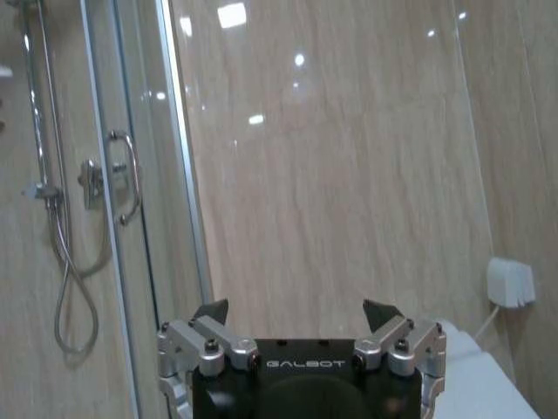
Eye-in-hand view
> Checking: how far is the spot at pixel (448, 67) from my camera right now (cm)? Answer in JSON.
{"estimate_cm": 108.3}
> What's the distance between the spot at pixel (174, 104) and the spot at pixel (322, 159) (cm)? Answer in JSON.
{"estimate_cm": 55.7}
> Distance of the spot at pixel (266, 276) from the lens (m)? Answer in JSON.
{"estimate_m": 1.046}
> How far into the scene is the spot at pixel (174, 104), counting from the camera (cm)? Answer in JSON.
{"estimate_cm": 101.6}
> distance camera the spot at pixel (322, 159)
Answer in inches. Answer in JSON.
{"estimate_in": 42.1}
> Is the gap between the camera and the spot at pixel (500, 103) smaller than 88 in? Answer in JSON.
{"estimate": true}
